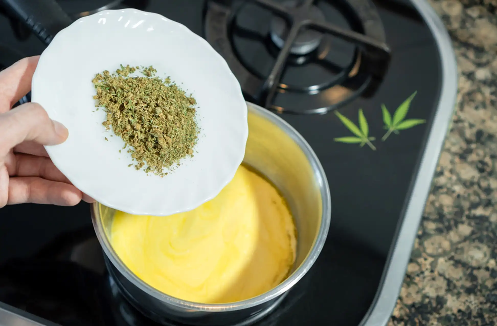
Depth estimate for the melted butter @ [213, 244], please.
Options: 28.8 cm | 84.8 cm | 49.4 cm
49.4 cm
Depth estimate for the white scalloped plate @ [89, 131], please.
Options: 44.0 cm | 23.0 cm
44.0 cm
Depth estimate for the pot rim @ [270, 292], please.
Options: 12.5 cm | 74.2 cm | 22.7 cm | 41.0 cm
41.0 cm
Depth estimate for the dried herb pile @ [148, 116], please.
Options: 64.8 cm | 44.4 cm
44.4 cm
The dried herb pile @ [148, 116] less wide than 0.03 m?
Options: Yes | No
No
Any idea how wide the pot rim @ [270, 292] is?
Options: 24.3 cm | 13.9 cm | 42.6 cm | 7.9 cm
13.9 cm
